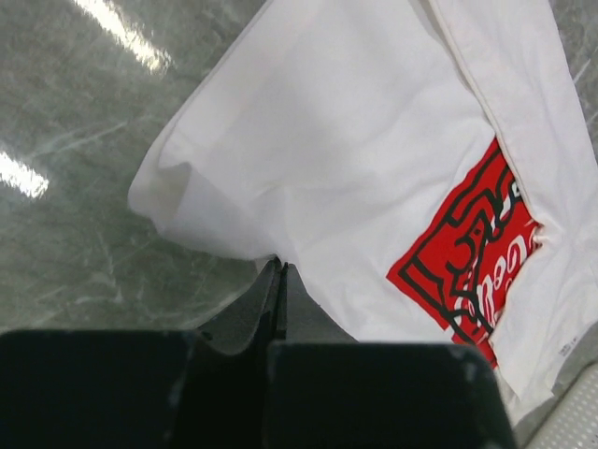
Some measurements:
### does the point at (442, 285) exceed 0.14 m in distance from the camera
Yes

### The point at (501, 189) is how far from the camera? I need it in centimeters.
34.6 cm

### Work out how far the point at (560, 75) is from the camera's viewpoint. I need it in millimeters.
337 mm

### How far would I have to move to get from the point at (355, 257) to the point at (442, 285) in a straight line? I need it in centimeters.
11.6 cm

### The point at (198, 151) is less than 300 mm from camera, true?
Yes

